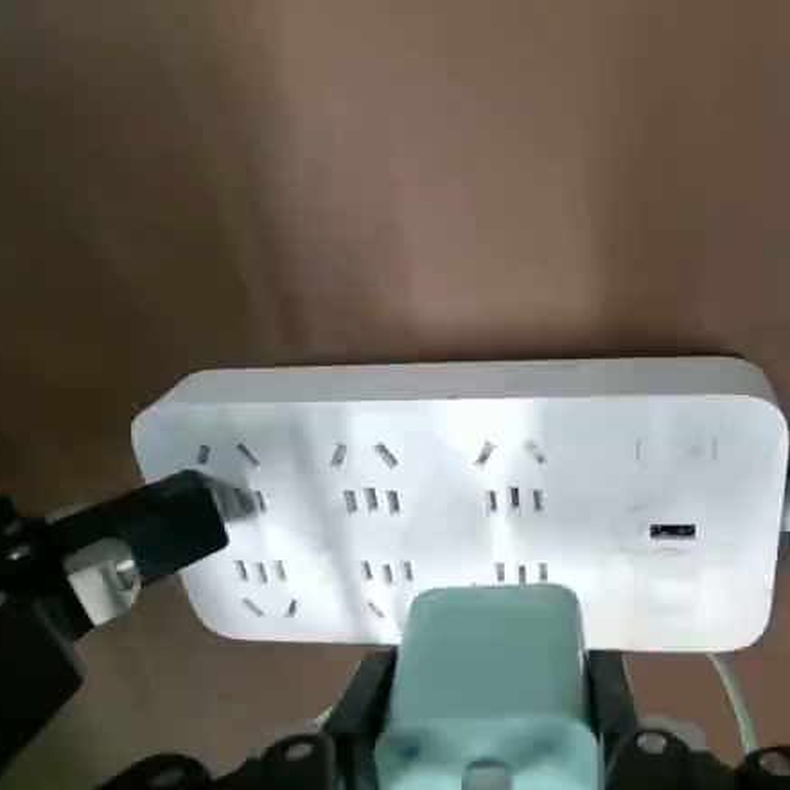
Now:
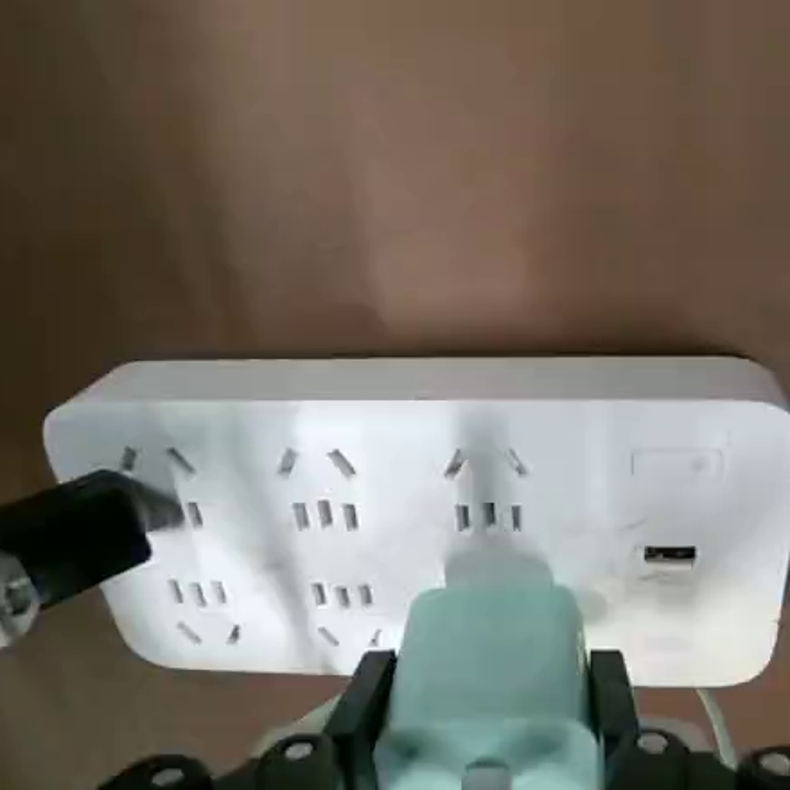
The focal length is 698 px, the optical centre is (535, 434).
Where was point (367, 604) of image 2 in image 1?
[407, 579]
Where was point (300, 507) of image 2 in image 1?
[350, 493]
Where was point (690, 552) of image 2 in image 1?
[690, 529]
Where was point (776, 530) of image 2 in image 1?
[765, 511]
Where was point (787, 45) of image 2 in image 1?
[764, 87]
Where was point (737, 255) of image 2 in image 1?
[727, 268]
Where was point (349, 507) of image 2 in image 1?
[392, 493]
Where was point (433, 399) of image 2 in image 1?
[464, 398]
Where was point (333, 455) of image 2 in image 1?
[378, 448]
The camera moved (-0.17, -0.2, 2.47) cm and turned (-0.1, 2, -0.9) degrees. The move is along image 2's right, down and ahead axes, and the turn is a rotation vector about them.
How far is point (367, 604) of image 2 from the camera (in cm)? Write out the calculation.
In image 1: (407, 579)
Lens distortion: small
Corrected for the turn = (407, 579) rotated by (0.1, -2, 0.9) degrees = (379, 577)
Disparity in y = 577 - 604 = -27 px
Pixels from centre = 577 - 434 = 143 px
Depth = (focal length * move down - pixels from centre * move ahead) / disparity = (698 * (-0.2) - 143 * 2.47) / (-27) = (-139.6 - 353.21) / (-27) = -492.81 / (-27) = 18.3 cm
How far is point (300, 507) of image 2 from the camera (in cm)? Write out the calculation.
In image 1: (350, 493)
Lens distortion: small
Corrected for the turn = (350, 493) rotated by (0.1, -2, 0.9) degrees = (323, 489)
Disparity in x = 323 - 300 = 23 px
Pixels from centre = 323 - 535 = -212 px
Depth = (focal length * move right - pixels from centre * move ahead) / disparity = (698 * (-0.17) - (-212) * 2.47) / 23 = (-118.66 - (-523.64)) / 23 = 404.98 / 23 = 17.6 cm
